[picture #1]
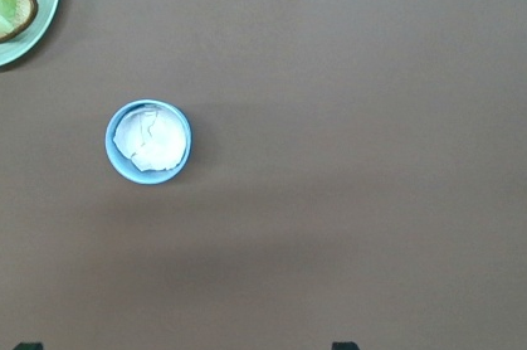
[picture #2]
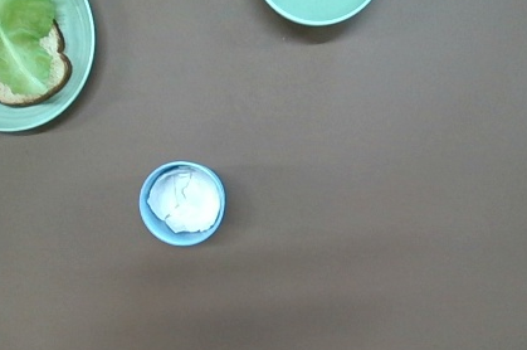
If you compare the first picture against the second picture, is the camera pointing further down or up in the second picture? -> up
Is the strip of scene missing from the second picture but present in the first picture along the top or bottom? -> bottom
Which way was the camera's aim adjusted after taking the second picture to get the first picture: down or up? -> down
